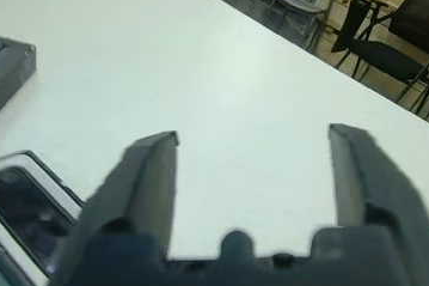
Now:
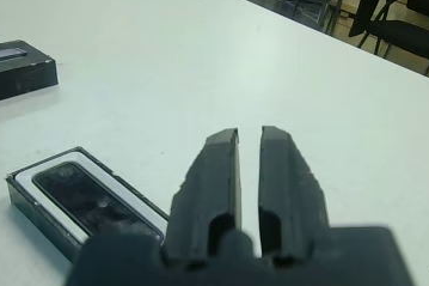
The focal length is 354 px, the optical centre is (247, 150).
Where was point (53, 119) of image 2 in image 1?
[7, 113]
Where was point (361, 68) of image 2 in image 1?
[336, 90]
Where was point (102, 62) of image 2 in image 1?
[70, 56]
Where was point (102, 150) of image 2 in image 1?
[56, 152]
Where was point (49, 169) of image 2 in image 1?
out of view
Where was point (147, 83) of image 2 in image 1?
[116, 83]
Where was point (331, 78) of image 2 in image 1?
[306, 97]
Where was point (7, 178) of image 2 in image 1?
out of view
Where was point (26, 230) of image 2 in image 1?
out of view
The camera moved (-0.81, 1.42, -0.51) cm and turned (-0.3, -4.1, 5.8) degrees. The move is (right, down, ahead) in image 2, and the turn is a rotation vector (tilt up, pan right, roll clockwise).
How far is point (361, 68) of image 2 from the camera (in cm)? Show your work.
In image 1: (336, 90)
Lens distortion: small
Corrected for the turn = (336, 90) rotated by (0.3, 4.1, -5.8) degrees = (357, 77)
Shift in y = 77 − 68 = 9 px, too small to triangulate
Depth ≈ 55.2 cm
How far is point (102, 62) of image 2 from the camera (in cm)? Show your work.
In image 1: (70, 56)
Lens distortion: small
Corrected for the turn = (70, 56) rotated by (0.3, 4.1, -5.8) degrees = (92, 74)
Shift in y = 74 − 62 = 12 px
Pixels from centre = 74 − 150 = -76 px
Depth = (focal length × move down − pixels from centre × move ahead) / shift = (354 × 1.42 − (-76) × (-0.51)) / 12 = (502.68 − 38.76) / 12 = 463.92 / 12 = 38.7 cm
